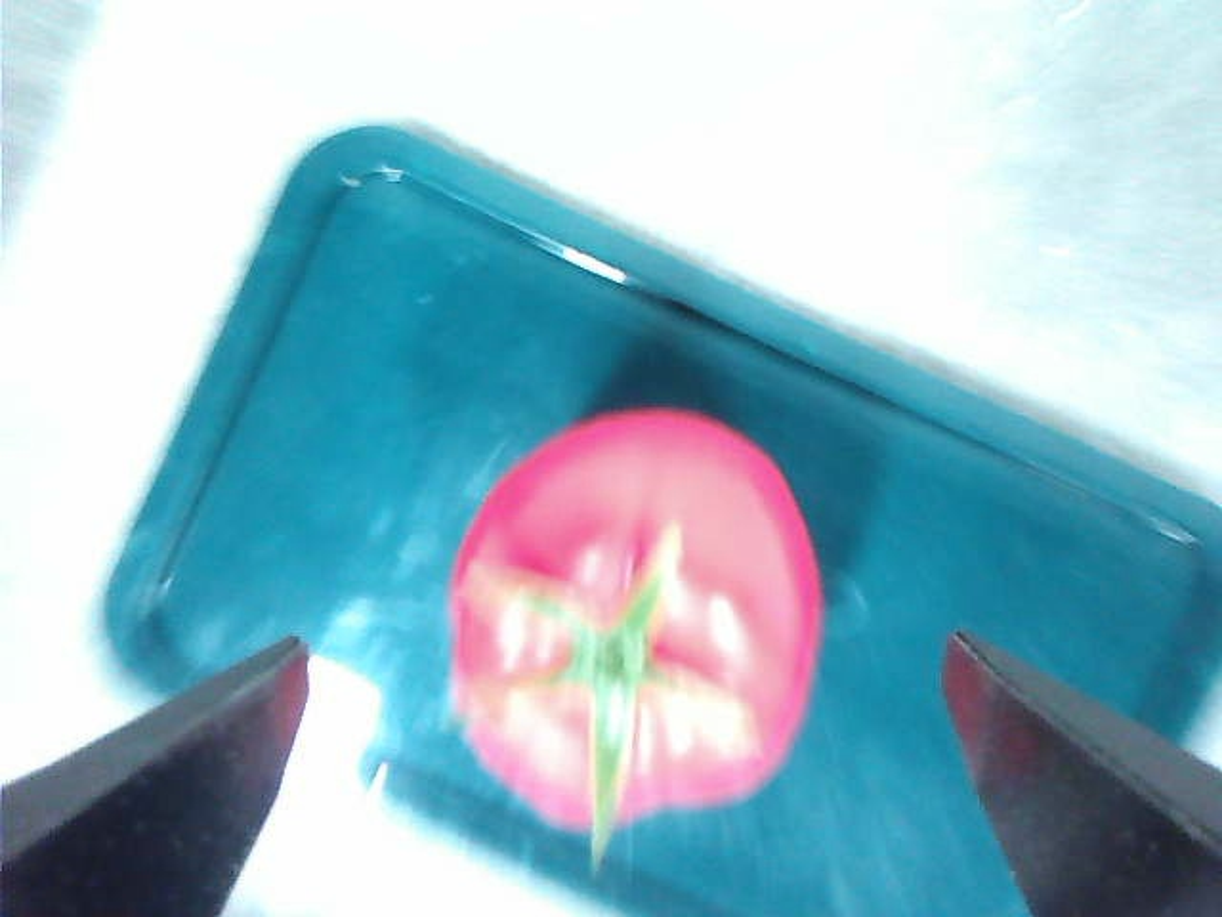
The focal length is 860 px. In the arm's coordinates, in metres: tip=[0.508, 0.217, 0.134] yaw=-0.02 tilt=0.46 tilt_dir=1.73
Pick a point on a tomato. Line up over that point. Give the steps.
Tomato: pixel (638, 600)
Going straight down, the gripper lands at: (643, 638)
Offset right in the image ≈ 0.000 m
Offset up in the image ≈ 0.007 m
Image right, in the arm's axes = (cos(yaw), sin(yaw)) = (cos(-0.02), sin(-0.02)) = (1.000, -0.020)
Image up, in the arm's axes = (-sin(yaw), cos(yaw)) = (0.020, 1.000)
Move = offset right * image right + offset up * image up = 0.000 * (1.000, -0.020) + 0.007 * (0.020, 1.000) = (0.000, 0.007) m
Goal = tip + move = (0.508, 0.217) + (0.000, 0.007) = (0.508, 0.224) m
Length of the move = sqrt(0.000^2 + 0.007^2) = 0.007 m
Lined up before moving (within 0.02 m)? 0.007 < 0.02, so yes
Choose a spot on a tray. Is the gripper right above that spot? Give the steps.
Tray: pixel (430, 316)
Going straight down, the gripper lands at: (643, 638)
Offset right in the image ≈ -0.057 m
Offset up in the image ≈ 0.071 m
Image right, in the arm's axes = (cos(yaw), sin(yaw)) = (cos(-0.02), sin(-0.02)) = (1.000, -0.020)
Image up, in the arm's axes = (-sin(yaw), cos(yaw)) = (0.020, 1.000)
Move = offset right * image right + offset up * image up = -0.057 * (1.000, -0.020) + 0.071 * (0.020, 1.000) = (-0.056, 0.072) m
Goal = tip + move = (0.508, 0.217) + (-0.056, 0.072) = (0.452, 0.289) m
Length of the move = sqrt((-0.056)^2 + 0.072^2) = 0.091 m
Lined up (within 0.02 m)? 0.091 >= 0.02, so no
